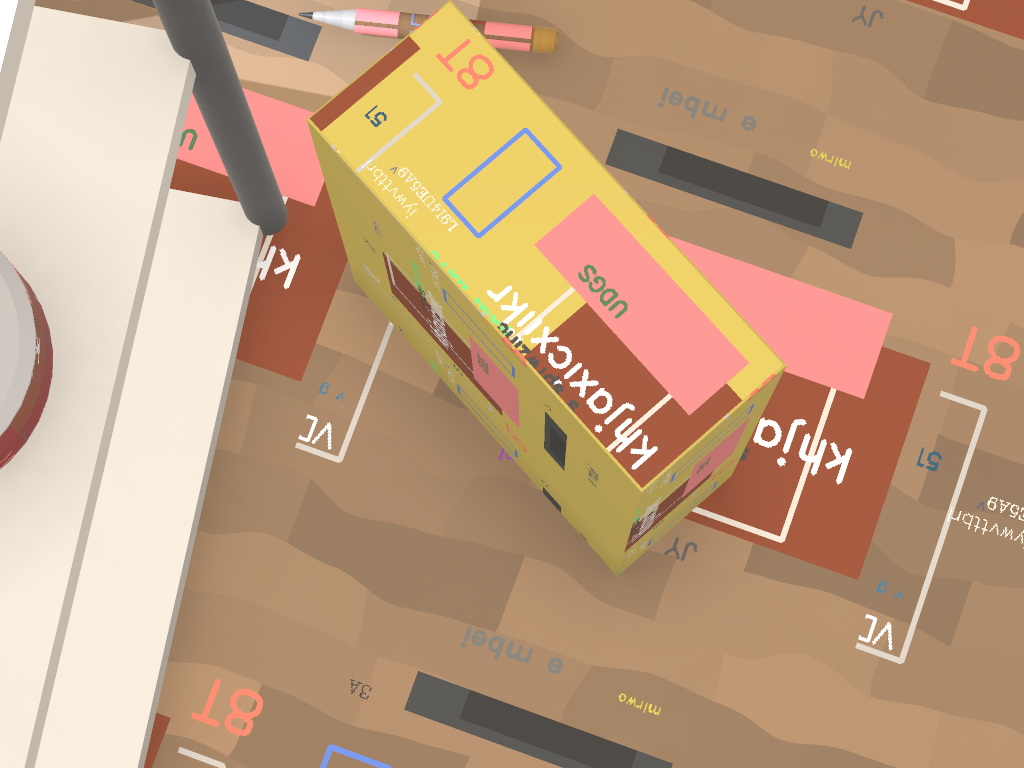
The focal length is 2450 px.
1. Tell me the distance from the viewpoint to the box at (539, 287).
Approx. 0.755 m
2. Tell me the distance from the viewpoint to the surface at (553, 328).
Approx. 0.753 m
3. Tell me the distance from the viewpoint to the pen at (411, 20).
Approx. 0.988 m
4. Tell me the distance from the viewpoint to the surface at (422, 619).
Approx. 0.951 m
